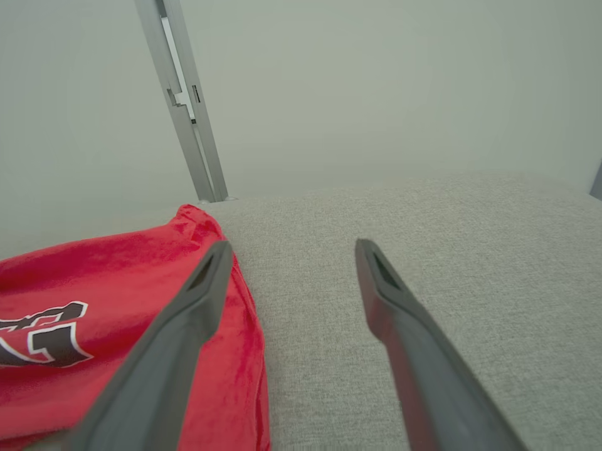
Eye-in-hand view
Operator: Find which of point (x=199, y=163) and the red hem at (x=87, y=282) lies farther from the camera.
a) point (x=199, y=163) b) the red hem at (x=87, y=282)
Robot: a)
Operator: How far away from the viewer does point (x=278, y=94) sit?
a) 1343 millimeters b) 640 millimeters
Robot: b)
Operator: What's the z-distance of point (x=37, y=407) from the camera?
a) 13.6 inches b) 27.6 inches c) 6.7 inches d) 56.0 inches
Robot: c)
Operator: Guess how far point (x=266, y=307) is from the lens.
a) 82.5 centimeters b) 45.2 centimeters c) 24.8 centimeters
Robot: c)
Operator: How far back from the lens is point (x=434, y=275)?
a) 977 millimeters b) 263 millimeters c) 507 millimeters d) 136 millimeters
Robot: b)
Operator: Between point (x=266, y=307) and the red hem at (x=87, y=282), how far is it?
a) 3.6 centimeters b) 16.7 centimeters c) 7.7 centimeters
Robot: b)
